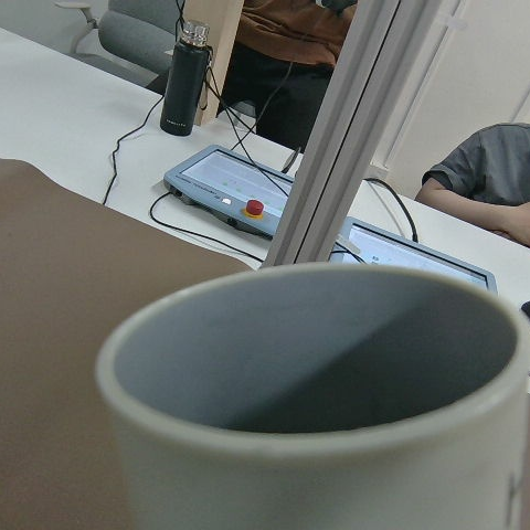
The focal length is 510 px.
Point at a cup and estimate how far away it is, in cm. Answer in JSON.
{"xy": [318, 396], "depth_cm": 14.5}
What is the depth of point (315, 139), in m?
0.476
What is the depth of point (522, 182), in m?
1.299
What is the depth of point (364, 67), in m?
0.433
